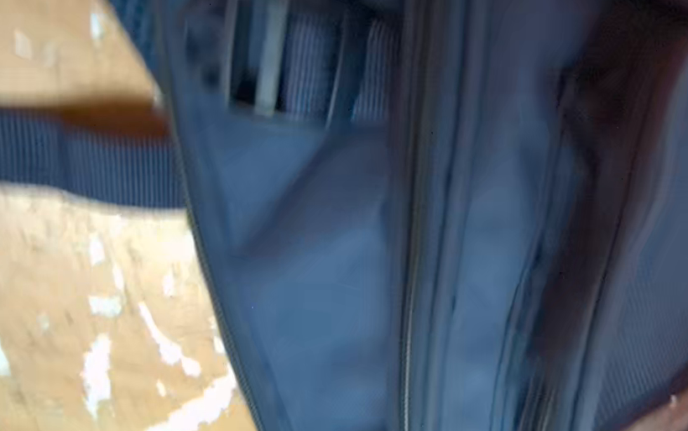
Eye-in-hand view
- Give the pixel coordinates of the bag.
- (x=499, y=138)
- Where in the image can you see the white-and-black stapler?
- This photo doesn't show any white-and-black stapler.
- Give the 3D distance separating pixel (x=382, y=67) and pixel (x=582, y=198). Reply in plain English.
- roughly 5.8 centimetres
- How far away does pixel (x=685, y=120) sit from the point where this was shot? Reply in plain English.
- Roughly 12.1 centimetres.
